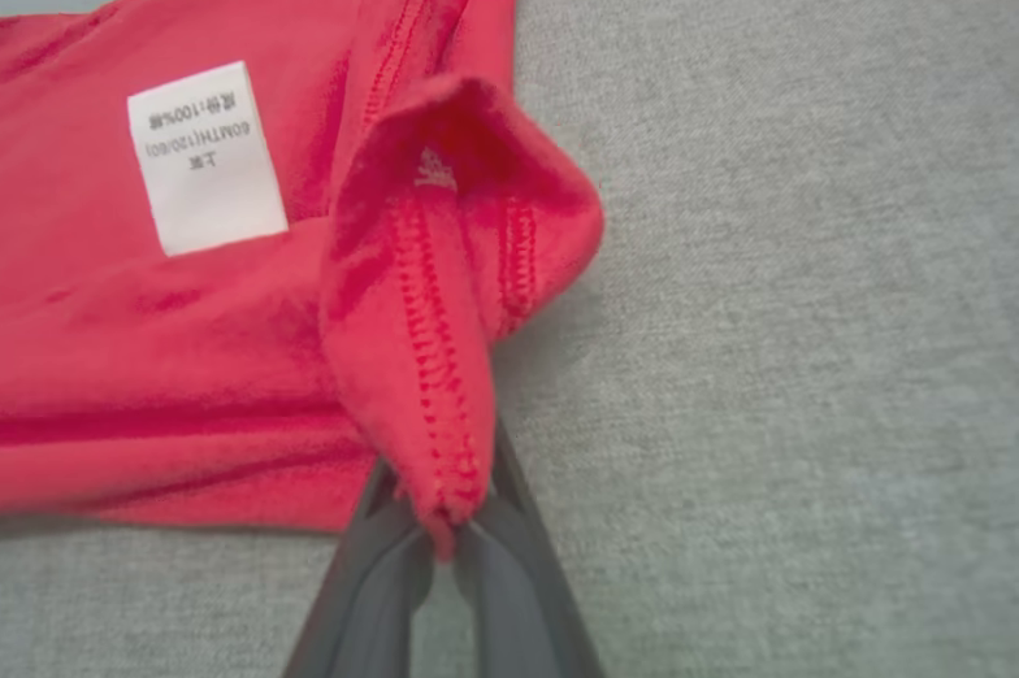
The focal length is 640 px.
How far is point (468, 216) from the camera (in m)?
0.110
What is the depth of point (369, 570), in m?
0.072
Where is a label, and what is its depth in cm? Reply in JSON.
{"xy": [199, 135], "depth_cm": 12.8}
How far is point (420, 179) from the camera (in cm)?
10.7
